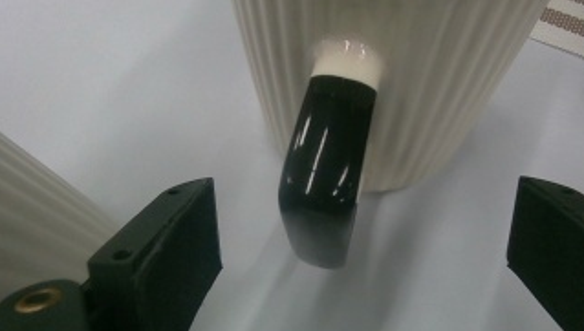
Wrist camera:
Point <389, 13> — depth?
around 75 mm
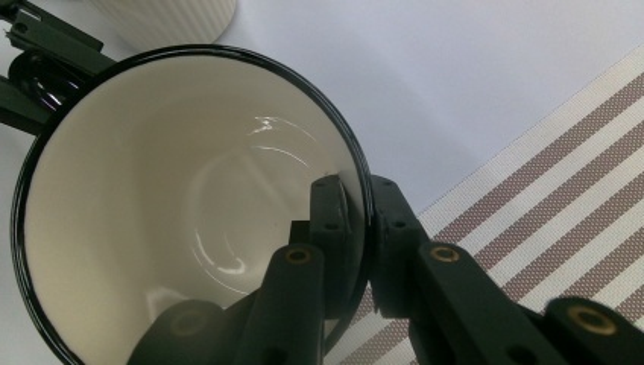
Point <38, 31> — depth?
around 105 mm
